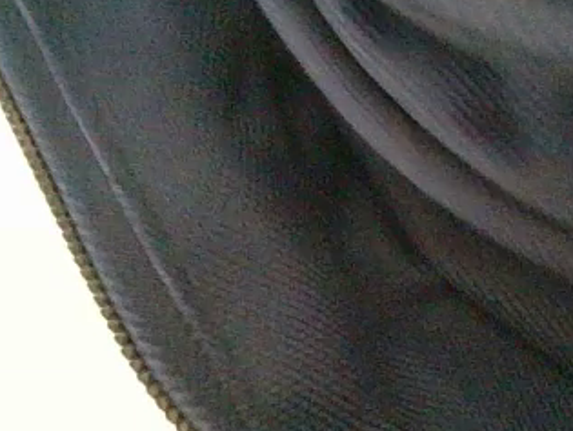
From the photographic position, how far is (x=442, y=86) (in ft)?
0.372

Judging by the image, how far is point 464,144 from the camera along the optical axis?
11.3 centimetres

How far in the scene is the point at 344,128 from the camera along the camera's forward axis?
12.8cm

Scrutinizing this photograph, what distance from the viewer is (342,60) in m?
0.124

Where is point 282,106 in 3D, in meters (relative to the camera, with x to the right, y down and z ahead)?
(0.000, -0.019, 0.125)

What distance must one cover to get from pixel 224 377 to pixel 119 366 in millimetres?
105

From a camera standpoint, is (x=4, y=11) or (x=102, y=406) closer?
(x=4, y=11)

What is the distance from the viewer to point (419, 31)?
0.114 meters

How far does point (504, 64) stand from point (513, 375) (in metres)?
0.047

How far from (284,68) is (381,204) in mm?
30

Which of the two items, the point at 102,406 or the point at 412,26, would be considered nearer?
the point at 412,26

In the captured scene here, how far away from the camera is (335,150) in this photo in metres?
0.125

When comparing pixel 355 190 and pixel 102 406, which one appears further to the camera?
pixel 102 406

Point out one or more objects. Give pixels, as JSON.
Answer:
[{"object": "zip track", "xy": [93, 282]}]

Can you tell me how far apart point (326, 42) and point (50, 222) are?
0.102 m

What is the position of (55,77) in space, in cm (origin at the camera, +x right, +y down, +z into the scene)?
(-3.6, -2.2, 12.2)

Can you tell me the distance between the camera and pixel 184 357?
96 millimetres

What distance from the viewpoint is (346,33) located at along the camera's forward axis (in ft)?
0.395
